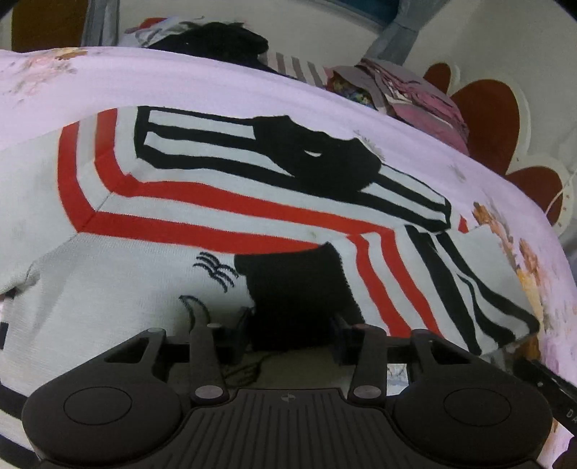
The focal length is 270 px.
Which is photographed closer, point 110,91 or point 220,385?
point 220,385

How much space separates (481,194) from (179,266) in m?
0.547

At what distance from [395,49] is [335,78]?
2.056 feet

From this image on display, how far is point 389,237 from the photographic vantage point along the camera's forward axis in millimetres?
238

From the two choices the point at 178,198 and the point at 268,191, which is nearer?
the point at 178,198

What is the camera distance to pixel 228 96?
0.294m

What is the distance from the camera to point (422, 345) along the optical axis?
8.3 centimetres

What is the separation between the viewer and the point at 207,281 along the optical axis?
16.1cm

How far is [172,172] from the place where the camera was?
0.196 m

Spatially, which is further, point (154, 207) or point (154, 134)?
point (154, 134)

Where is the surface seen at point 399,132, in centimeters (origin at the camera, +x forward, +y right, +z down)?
(41.4, 19.5, -20.7)

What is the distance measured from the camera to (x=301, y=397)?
0.197 ft

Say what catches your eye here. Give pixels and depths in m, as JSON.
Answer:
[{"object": "pink flowered bed", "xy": [216, 79], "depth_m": 0.312}, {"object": "black collar", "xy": [317, 159], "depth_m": 0.271}, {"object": "striped sweater", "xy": [180, 274], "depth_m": 0.156}]

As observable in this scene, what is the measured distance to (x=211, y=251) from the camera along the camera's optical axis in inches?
6.83

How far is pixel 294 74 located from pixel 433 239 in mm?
1290

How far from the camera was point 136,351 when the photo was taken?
0.266 feet

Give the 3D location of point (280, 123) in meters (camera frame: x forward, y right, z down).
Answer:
(0.280, -0.010, -0.143)

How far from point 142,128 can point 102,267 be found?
0.471 ft
